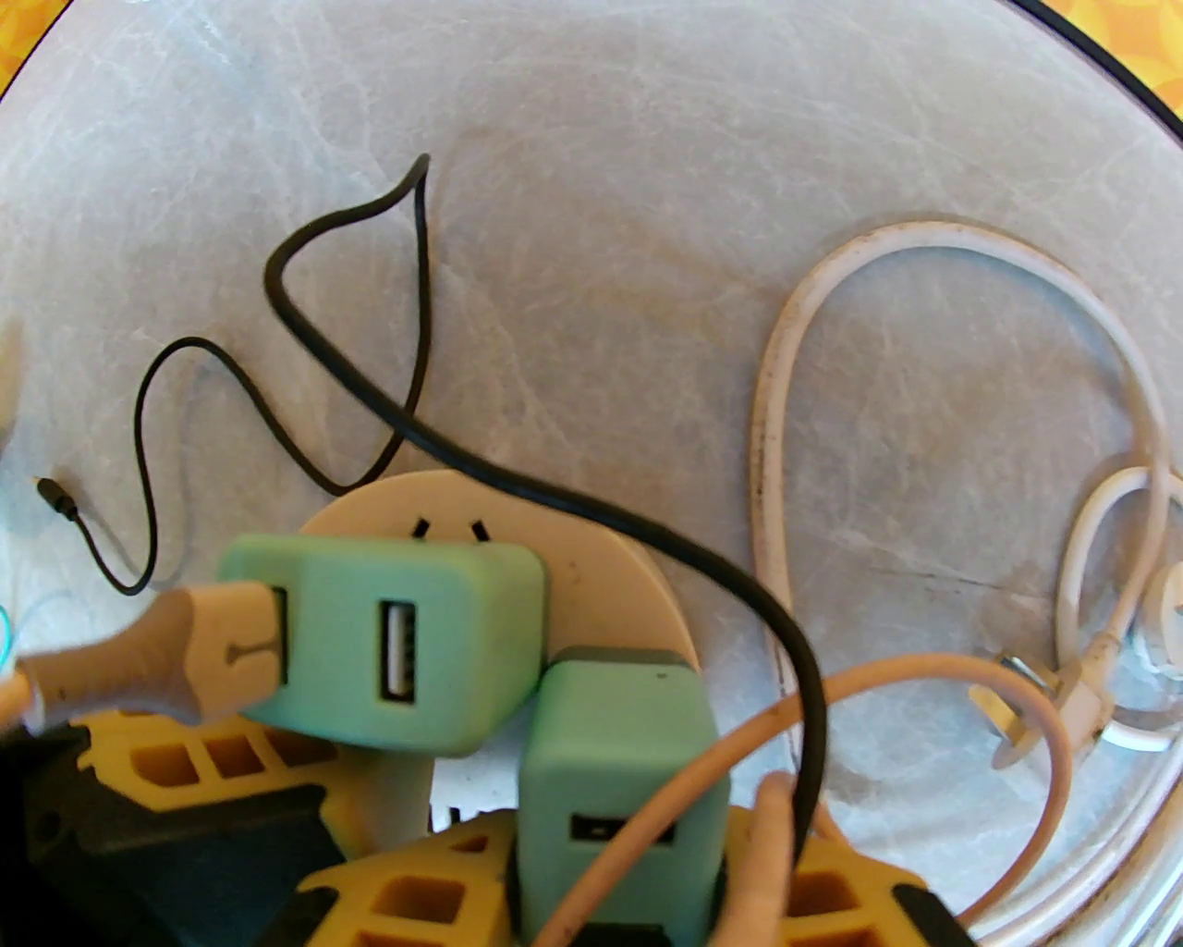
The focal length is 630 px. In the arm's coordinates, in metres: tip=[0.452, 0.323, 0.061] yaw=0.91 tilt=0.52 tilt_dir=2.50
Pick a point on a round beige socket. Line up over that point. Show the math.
Round beige socket: pixel (592, 547)
Where the gripper would land: (612, 816)
Offset right in the picture ≈ -0.003 m
Offset up in the picture ≈ 0.043 m
Picture right, in the arm's axes = (cos(yaw), sin(yaw)) = (cos(0.91), sin(0.91)) = (0.614, 0.790)
Picture up, in the arm's axes = (-sin(yaw), cos(yaw)) = (-0.790, 0.614)
Move = offset right · picture right + offset up · picture up = -0.003 · (0.614, 0.790) + 0.043 · (-0.790, 0.614) = (-0.036, 0.024) m
Goal = tip + move = (0.452, 0.323) + (-0.036, 0.024) = (0.416, 0.347) m
Length of the move = √((-0.036)² + 0.024²) = 0.043 m
Lined up already (within 0.02 m)? 0.043 ≥ 0.02, so no
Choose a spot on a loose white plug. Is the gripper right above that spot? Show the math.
Loose white plug: pixel (1082, 712)
Where the gripper would land: (612, 816)
Offset right in the picture ≈ 0.112 m
Offset up in the picture ≈ 0.001 m
Picture right, in the arm's axes = (cos(yaw), sin(yaw)) = (cos(0.91), sin(0.91)) = (0.614, 0.790)
Picture up, in the arm's axes = (-sin(yaw), cos(yaw)) = (-0.790, 0.614)
Move = offset right · picture right + offset up · picture up = 0.112 · (0.614, 0.790) + 0.001 · (-0.790, 0.614) = (0.068, 0.089) m
Goal = tip + move = (0.452, 0.323) + (0.068, 0.089) = (0.520, 0.412) m
Length of the move = √(0.068² + 0.089²) = 0.112 m
Lined up (within 0.02 m)? 0.112 ≥ 0.02, so no
